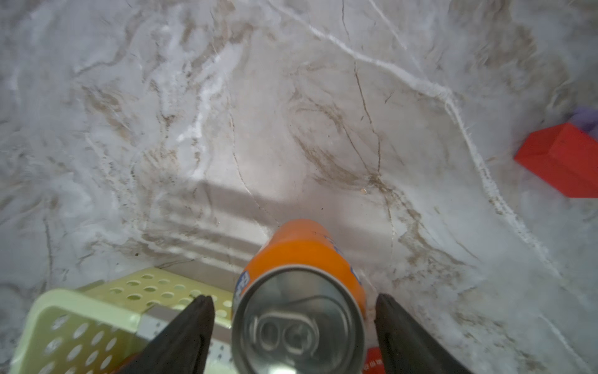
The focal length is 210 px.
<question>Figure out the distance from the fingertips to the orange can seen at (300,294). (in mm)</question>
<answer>15 mm</answer>
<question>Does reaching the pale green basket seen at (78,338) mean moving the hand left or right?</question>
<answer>Left</answer>
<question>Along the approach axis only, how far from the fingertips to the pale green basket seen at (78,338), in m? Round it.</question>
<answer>0.02 m</answer>
